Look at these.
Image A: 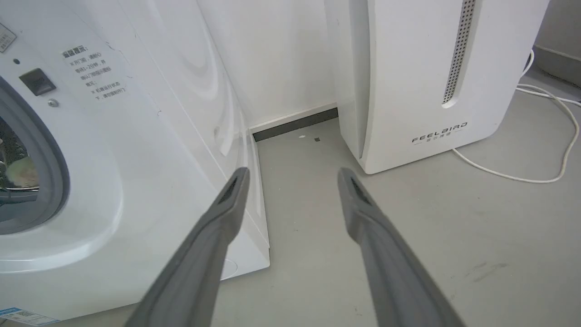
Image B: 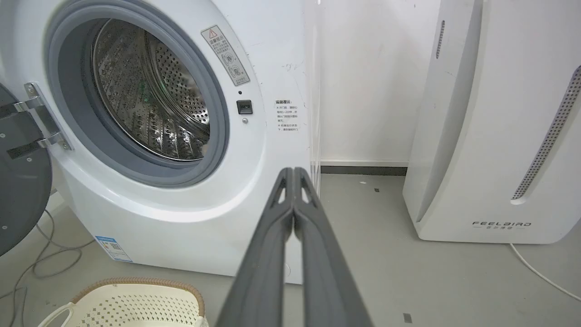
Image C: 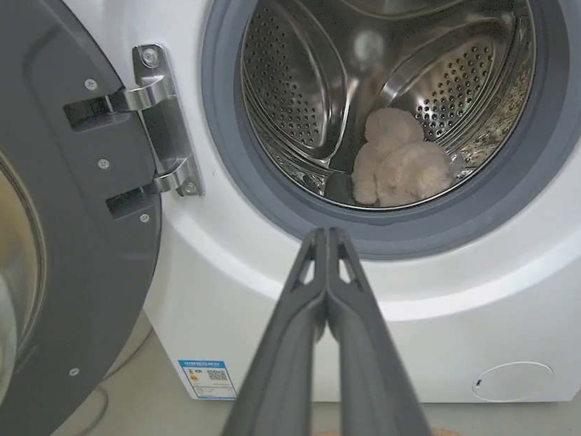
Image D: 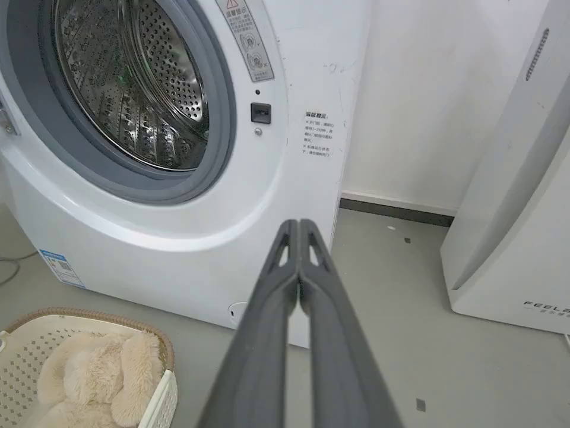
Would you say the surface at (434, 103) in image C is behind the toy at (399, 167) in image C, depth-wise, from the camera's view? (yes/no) yes
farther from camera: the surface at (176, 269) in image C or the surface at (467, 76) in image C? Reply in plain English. The surface at (467, 76) in image C is deeper.
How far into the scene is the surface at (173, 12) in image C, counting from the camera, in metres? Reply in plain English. About 0.281 metres from the camera.
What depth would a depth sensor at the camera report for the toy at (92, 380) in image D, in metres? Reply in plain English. Its depth is about 0.416 metres.
